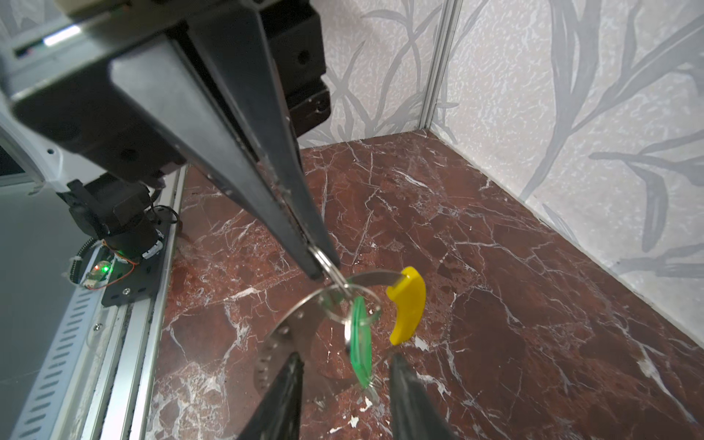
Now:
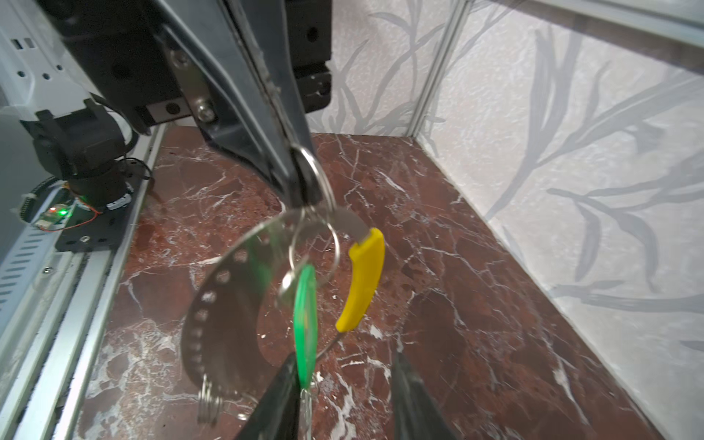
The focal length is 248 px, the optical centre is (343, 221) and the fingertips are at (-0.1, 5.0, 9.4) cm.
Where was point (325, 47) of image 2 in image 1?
[318, 65]
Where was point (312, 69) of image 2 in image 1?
[307, 89]
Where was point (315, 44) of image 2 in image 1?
[308, 65]
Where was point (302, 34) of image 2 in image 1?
[292, 59]
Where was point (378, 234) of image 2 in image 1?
[412, 272]
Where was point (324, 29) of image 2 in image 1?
[315, 50]
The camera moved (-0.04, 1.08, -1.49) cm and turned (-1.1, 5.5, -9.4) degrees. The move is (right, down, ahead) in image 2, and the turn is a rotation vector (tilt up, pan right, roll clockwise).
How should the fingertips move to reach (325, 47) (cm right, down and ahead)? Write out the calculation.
In image 1: (318, 65)
Lens distortion: small
With the camera's turn undone = (318, 65) rotated by (1.1, -5.5, 9.4) degrees = (320, 53)
Disparity in y = 53 − 47 = 6 px, too small to triangulate
Depth by eye ≈ 12.6 cm
Right of the camera ≈ -0.9 cm
Down from the camera ≈ -8.3 cm
Offset = (right, down, depth) − fingertips = (-0.9, -8.3, 12.6) − (-0.1, 5.0, 9.4) = (-0.8, -13.3, 3.2) cm
Between the fingers? no
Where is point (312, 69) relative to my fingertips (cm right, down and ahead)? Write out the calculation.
In image 1: (307, 89)
Lens distortion: small
With the camera's turn undone = (307, 89) rotated by (1.1, -5.5, 9.4) degrees = (305, 75)
Disparity in x = 305 − 312 = -7 px, too small to triangulate
Depth by eye ≈ 13.0 cm
Right of the camera ≈ -1.6 cm
Down from the camera ≈ -7.5 cm
Offset = (right, down, depth) − fingertips = (-1.6, -7.5, 13.0) − (-0.1, 5.0, 9.4) = (-1.5, -12.5, 3.6) cm
Between the fingers? no
